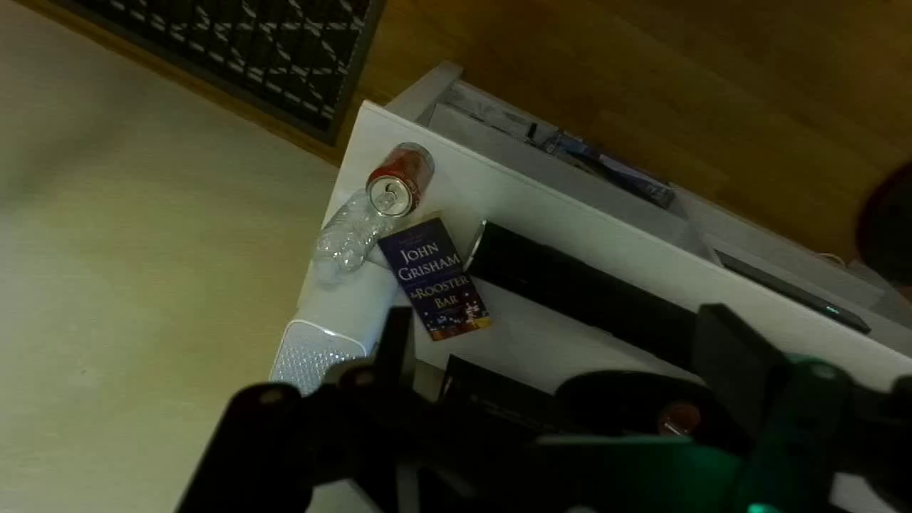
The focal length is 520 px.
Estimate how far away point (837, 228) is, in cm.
130.7
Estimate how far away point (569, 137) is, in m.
1.116
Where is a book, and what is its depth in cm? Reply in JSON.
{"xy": [419, 250], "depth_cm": 75.6}
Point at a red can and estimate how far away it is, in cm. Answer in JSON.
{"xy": [400, 179], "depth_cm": 61.0}
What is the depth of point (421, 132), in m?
0.698
